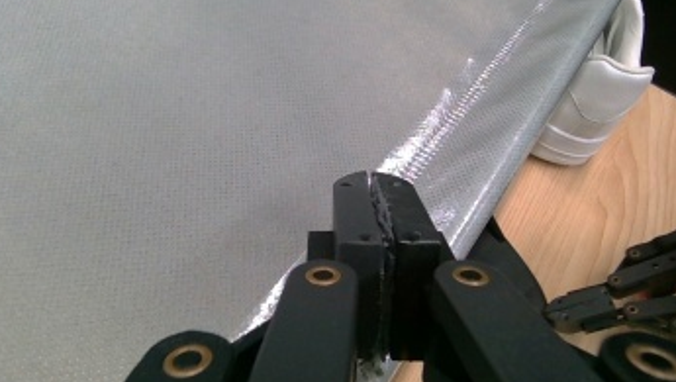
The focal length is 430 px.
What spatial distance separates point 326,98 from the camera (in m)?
0.156

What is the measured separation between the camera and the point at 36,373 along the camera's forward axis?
95mm

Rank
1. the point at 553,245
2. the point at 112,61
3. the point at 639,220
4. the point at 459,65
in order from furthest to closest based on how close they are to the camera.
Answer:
1. the point at 639,220
2. the point at 553,245
3. the point at 459,65
4. the point at 112,61

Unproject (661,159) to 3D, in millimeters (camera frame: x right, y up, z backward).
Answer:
(319, 31, -426)

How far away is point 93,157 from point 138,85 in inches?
1.23

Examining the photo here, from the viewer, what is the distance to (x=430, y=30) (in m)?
0.178

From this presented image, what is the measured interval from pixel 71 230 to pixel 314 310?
8.5 centimetres

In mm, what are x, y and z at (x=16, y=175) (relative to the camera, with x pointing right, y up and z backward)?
(-90, 4, -116)

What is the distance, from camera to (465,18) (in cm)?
18.4

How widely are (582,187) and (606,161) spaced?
1.85 inches

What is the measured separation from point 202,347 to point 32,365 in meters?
0.070

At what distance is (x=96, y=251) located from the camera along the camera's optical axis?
11.1 centimetres

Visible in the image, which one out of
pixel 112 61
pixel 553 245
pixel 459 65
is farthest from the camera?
pixel 553 245

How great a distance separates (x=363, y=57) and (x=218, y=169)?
0.242 feet

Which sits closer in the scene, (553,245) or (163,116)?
(163,116)

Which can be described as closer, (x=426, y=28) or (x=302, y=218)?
(x=302, y=218)

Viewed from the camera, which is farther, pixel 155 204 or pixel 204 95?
pixel 204 95

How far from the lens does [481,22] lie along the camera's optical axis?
0.184 metres

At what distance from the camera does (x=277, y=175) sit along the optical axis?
13.6 cm

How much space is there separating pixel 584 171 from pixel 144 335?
41.1cm

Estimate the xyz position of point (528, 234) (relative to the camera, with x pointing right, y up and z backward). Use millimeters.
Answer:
(157, -36, -354)

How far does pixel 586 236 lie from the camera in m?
0.363

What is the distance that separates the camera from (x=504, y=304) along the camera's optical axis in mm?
63
